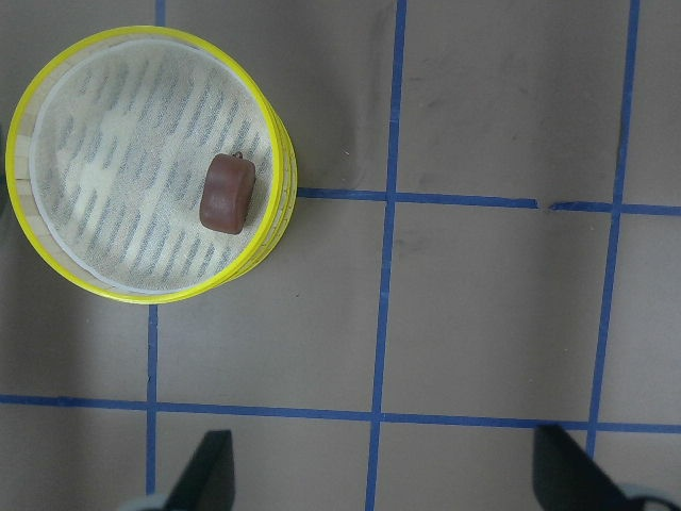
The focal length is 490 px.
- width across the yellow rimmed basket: 0.22 metres.
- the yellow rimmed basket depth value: 0.42 metres.
